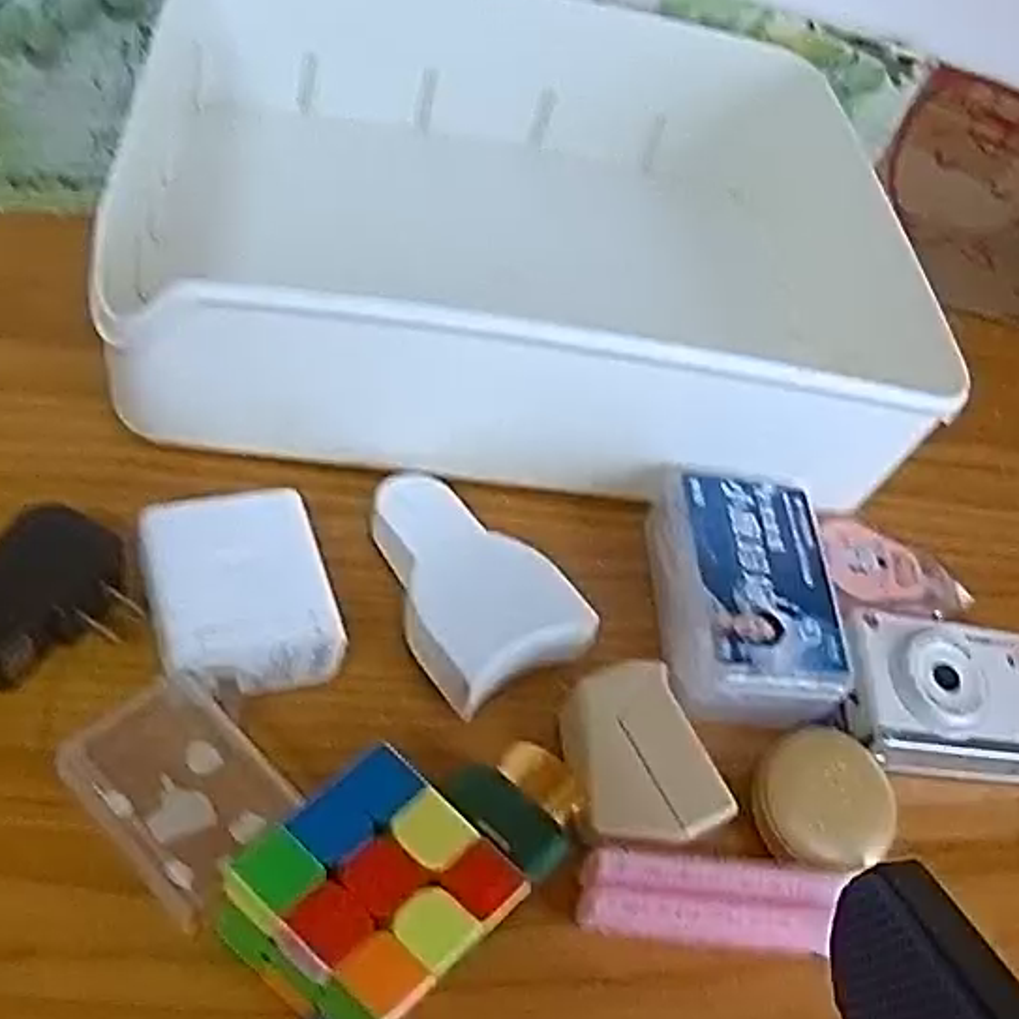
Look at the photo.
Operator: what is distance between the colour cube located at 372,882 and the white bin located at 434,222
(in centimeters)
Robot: 33.3 cm.
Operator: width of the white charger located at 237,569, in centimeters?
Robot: 5.6 cm.
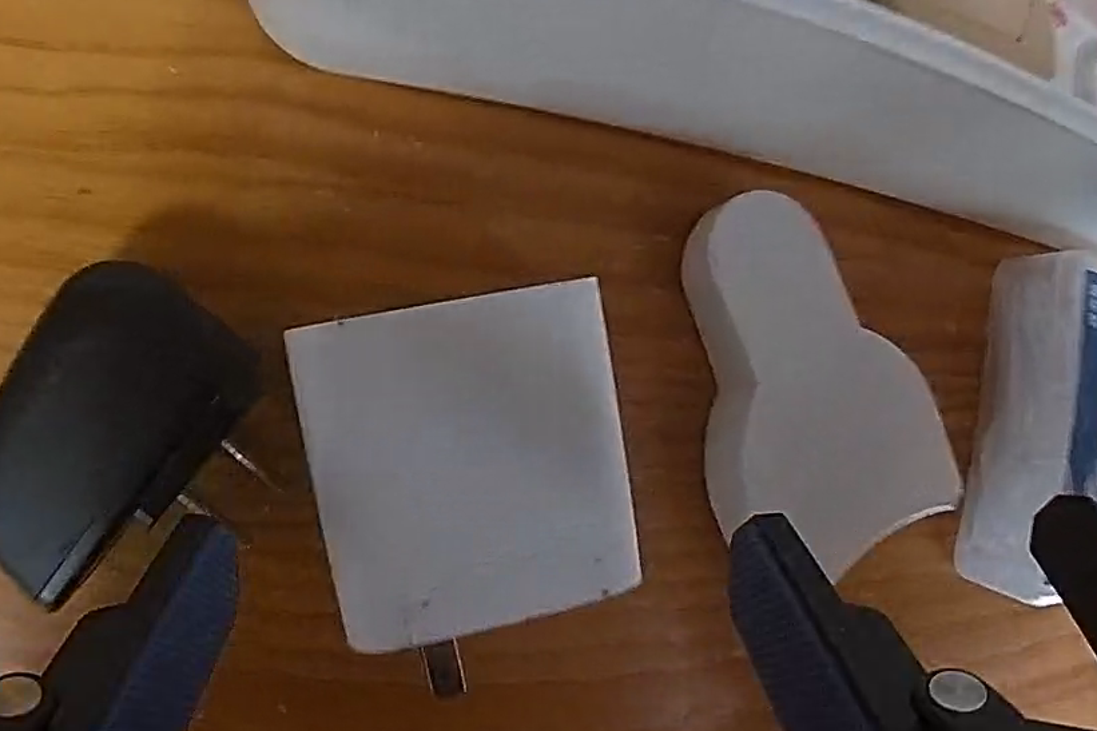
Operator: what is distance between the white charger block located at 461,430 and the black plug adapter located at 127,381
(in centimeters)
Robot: 5.5 cm.
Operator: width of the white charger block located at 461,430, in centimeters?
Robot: 5.2 cm.
